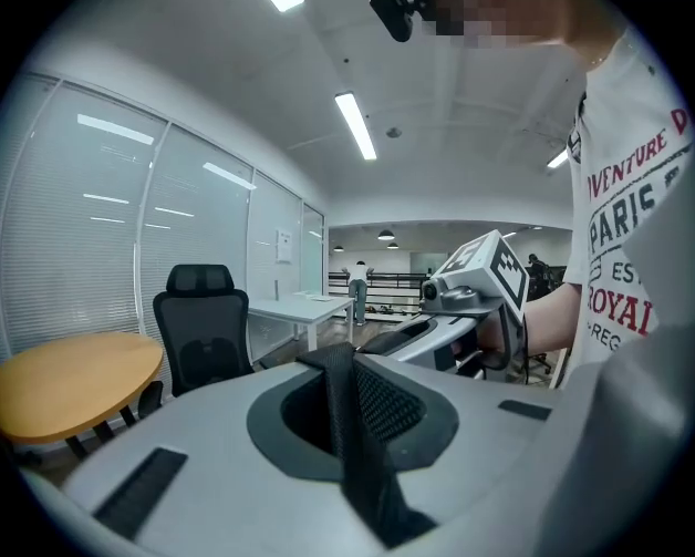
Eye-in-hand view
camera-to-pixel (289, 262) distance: 2.46 m
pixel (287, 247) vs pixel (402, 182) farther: pixel (402, 182)
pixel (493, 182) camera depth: 2.40 m
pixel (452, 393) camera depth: 0.05 m
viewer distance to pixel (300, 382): 0.07 m
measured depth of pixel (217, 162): 1.21 m
